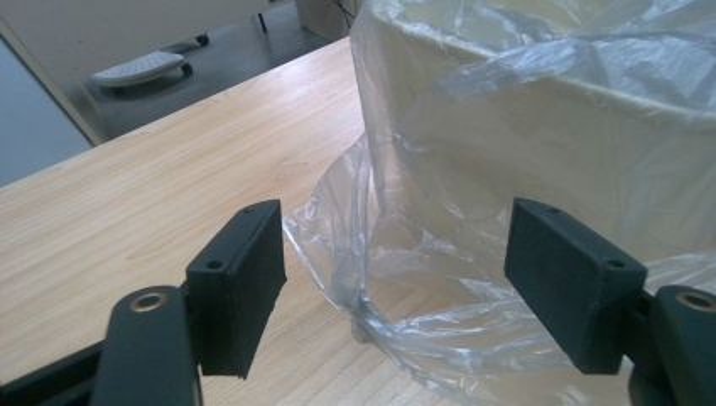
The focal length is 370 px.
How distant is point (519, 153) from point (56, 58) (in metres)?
1.462

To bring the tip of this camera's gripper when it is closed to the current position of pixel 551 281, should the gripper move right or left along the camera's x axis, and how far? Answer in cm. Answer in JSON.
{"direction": "right", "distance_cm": 3.5}

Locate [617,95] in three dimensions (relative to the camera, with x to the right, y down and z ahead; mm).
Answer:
(70, -29, 99)

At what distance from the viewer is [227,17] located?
134.6cm

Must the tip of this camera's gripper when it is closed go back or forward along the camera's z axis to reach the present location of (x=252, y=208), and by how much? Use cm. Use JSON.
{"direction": "back", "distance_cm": 1.9}

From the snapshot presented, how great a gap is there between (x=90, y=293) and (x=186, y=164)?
135 mm

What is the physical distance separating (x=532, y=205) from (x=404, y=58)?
0.294ft

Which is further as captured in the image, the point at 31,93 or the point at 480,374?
the point at 31,93

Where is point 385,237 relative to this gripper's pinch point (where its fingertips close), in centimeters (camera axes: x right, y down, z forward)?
(0.7, 1.5, 11.9)

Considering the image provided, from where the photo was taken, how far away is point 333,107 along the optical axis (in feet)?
1.241

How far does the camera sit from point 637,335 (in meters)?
0.067

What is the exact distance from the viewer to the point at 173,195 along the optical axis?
1.031ft

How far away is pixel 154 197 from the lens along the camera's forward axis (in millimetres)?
316

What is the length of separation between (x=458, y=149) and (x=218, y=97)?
0.351 m

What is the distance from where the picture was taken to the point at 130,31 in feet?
3.923

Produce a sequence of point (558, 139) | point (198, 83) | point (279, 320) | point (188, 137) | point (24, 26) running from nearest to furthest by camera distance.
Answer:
point (558, 139)
point (279, 320)
point (188, 137)
point (24, 26)
point (198, 83)

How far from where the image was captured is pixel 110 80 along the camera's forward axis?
165.3 centimetres

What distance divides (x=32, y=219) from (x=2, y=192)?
0.068 meters

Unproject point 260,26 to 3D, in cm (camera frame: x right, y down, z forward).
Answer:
(-56.4, -101.2, 209.3)

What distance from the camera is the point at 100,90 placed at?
1.774 m

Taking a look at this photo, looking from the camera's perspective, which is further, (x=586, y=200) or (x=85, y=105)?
(x=85, y=105)

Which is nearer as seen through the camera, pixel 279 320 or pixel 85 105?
pixel 279 320

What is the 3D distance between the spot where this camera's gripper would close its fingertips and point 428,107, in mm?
65

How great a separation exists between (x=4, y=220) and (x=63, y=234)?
0.229ft

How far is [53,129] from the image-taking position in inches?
46.86

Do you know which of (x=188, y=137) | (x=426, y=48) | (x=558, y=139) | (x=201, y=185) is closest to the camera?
(x=558, y=139)

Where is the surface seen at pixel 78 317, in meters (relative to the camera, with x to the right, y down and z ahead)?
(-0.187, 0.076, 0.242)
